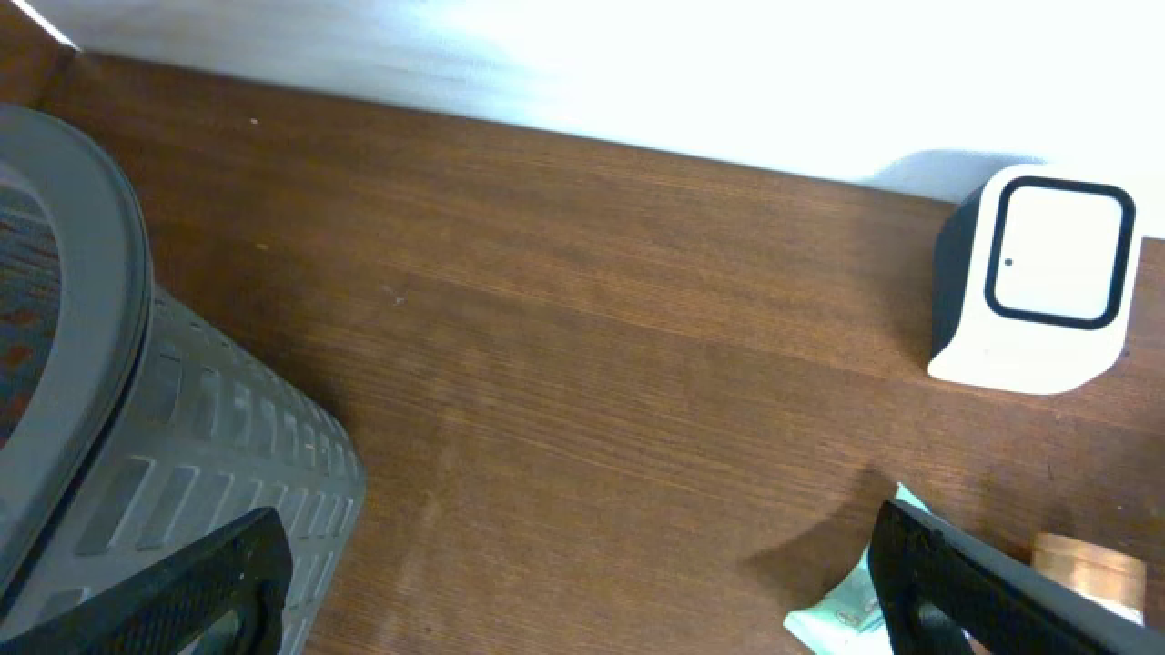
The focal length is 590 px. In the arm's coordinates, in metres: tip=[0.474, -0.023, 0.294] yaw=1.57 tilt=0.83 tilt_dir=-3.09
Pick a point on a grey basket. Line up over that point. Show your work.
Grey basket: at (168, 437)
Going straight down, the gripper lands at: (608, 554)
Gap right in the picture ≈ -0.138 m
Gap up in the picture ≈ 0.032 m
Picture right, in the arm's axes = (cos(yaw), sin(yaw)) = (cos(1.57), sin(1.57)) = (0.001, 1.000)
Picture up, in the arm's axes = (-sin(yaw), cos(yaw)) = (-1.000, 0.001)
Move = gap right * picture right + gap up * picture up = -0.138 * (0.001, 1.000) + 0.032 * (-1.000, 0.001) = (-0.032, -0.138) m
Goal = tip + move = (0.474, -0.023) + (-0.032, -0.138) = (0.442, -0.161) m
Distance to move = sqrt((-0.032)^2 + (-0.138)^2) = 0.142 m
Lined up before moving (within 0.02 m)? 0.142 >= 0.02, so no
